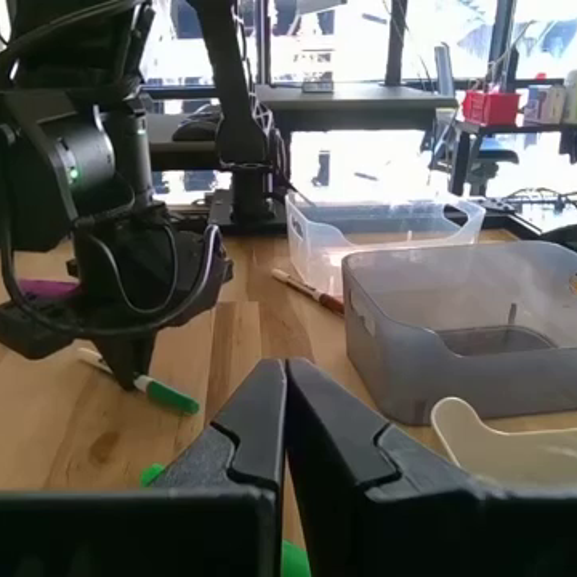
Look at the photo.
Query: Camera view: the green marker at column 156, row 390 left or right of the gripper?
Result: left
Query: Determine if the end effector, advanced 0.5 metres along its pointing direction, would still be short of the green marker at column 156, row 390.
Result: No
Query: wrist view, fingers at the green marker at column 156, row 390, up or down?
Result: down
